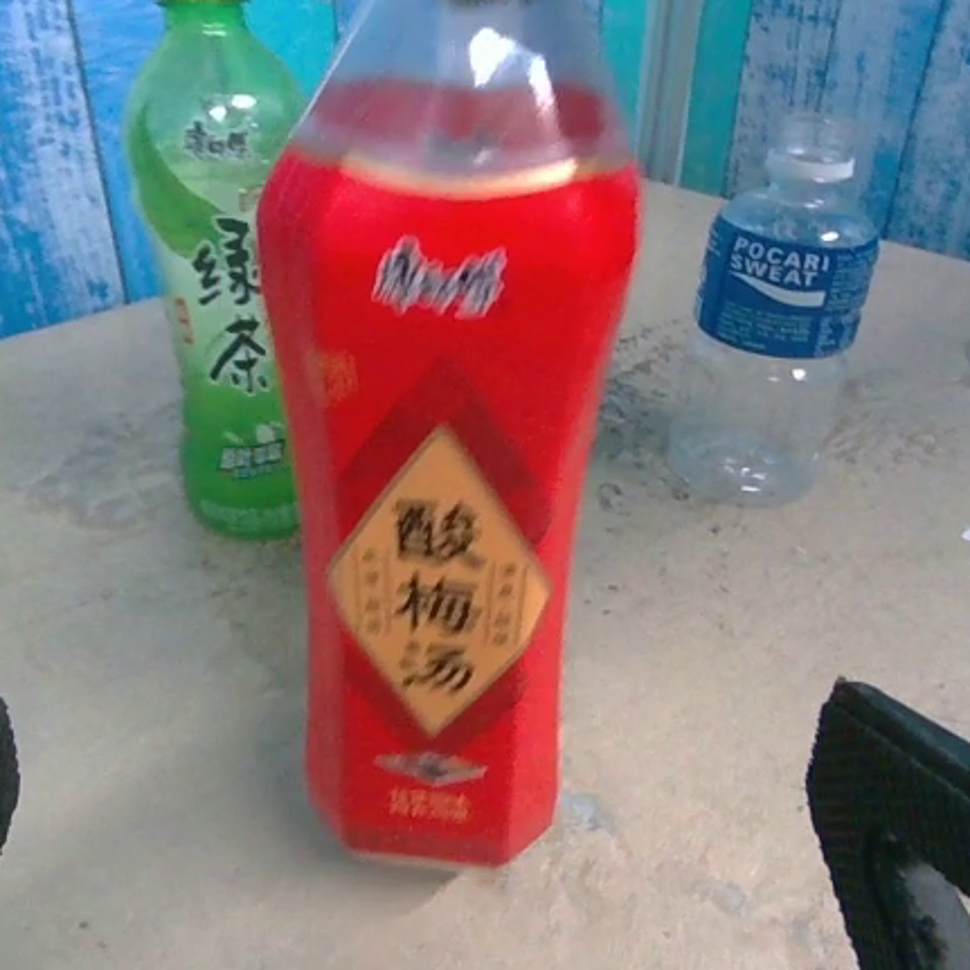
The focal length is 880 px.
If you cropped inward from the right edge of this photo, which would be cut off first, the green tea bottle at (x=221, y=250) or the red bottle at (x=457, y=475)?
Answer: the red bottle
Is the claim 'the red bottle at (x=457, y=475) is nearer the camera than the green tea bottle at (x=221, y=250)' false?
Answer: no
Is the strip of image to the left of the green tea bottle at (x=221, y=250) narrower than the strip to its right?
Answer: yes
